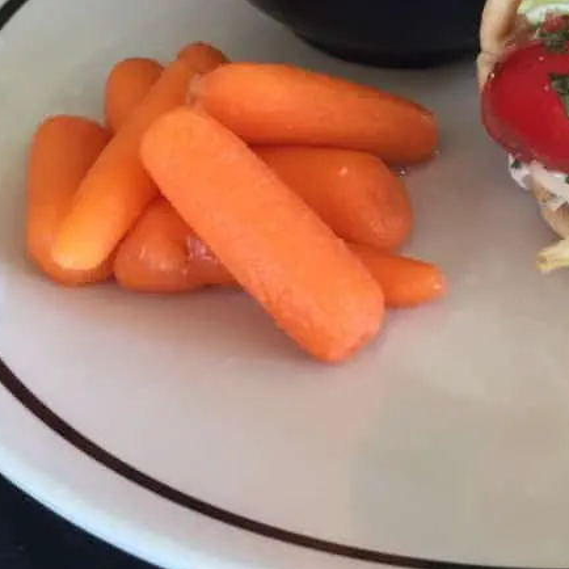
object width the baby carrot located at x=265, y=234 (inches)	0.8
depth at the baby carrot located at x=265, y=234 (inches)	14.3
